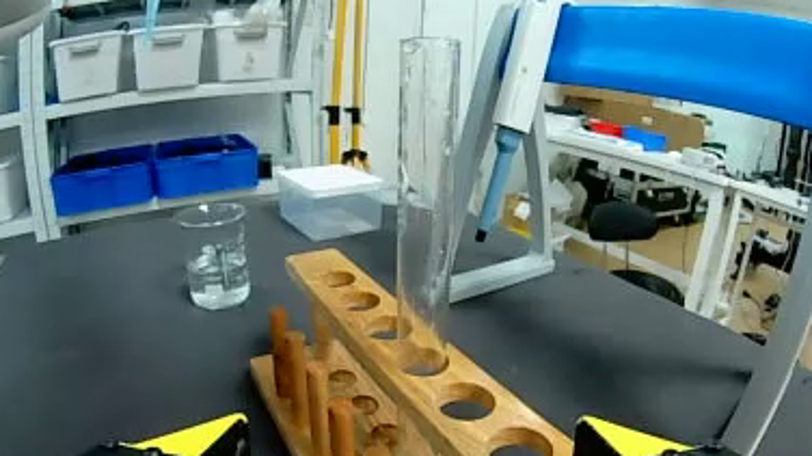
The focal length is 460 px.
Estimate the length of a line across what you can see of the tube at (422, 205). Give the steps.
Actual size: about 1.9 cm
Edge pixels: (397, 205), (451, 206)
Size in pixels = sqrt((451 - 397)^2 + (206 - 205)^2) = 54 px
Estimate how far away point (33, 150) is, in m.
1.211
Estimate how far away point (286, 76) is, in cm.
203.3
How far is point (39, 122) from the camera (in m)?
1.189
